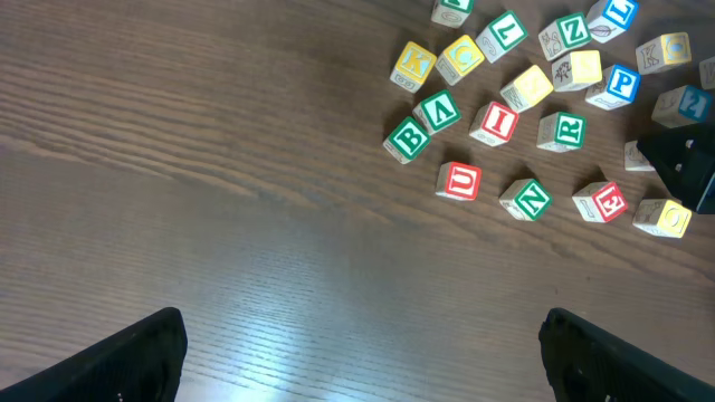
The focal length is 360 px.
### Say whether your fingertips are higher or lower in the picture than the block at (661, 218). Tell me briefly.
The fingertips are lower in the picture.

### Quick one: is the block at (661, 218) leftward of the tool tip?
No.

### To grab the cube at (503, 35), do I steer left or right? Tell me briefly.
The cube at (503, 35)? right.

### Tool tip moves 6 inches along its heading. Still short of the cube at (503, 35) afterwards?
Yes.

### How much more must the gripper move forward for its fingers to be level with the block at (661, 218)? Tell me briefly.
That'd be 9.4 inches.

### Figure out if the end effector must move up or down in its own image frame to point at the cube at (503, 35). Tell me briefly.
Direction: up.

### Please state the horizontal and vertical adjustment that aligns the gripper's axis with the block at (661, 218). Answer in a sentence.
It's 11.6 inches to the right and 3.8 inches down in the gripper's frame.

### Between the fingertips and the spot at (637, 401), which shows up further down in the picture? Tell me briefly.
In the picture, the spot at (637, 401) appears further down.

